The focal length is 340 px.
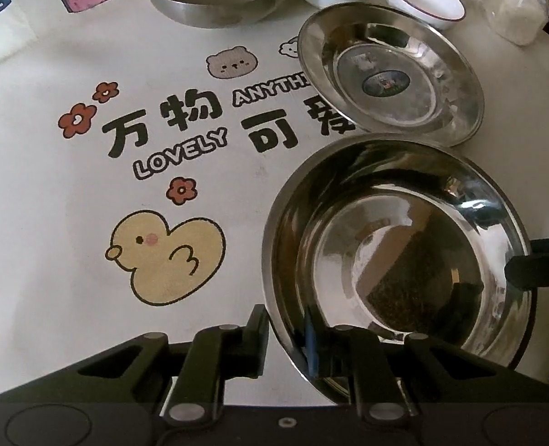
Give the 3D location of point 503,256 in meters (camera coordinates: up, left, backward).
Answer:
(-0.021, -0.146, -0.181)

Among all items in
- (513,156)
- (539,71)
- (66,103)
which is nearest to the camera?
(66,103)

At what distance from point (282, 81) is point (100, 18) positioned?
0.641 feet

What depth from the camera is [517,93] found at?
0.931 ft

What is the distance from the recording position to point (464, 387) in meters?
0.062

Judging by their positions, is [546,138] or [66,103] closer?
[66,103]

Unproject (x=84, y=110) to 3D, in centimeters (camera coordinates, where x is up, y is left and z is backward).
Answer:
(8.7, 14.7, -22.3)

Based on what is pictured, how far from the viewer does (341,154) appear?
0.186 metres

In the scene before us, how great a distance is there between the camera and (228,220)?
209 mm

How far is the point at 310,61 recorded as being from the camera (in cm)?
23.3

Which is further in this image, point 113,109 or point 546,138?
point 546,138

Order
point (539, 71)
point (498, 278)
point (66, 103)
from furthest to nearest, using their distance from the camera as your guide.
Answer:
point (539, 71)
point (66, 103)
point (498, 278)

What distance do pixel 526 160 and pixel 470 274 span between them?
160mm

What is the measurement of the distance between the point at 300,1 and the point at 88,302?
0.316 metres

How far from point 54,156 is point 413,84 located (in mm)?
296

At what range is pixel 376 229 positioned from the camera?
0.199 meters

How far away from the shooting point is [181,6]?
20.3cm

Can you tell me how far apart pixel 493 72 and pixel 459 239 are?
0.754ft

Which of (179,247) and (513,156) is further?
(513,156)

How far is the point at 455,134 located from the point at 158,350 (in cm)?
24.8

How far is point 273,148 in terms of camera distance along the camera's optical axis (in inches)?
8.96

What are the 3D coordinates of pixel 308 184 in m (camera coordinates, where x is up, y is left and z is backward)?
(0.021, -0.018, -0.183)

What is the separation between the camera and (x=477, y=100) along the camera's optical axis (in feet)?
0.779
